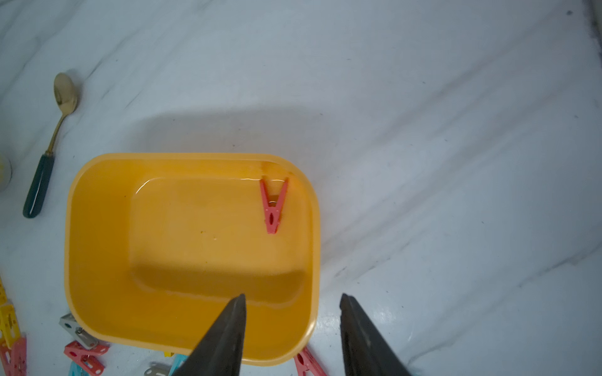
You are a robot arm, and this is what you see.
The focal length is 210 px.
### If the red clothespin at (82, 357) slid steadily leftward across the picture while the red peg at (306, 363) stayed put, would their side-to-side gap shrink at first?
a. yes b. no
b. no

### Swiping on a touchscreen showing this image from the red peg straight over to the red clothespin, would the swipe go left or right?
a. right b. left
b. left

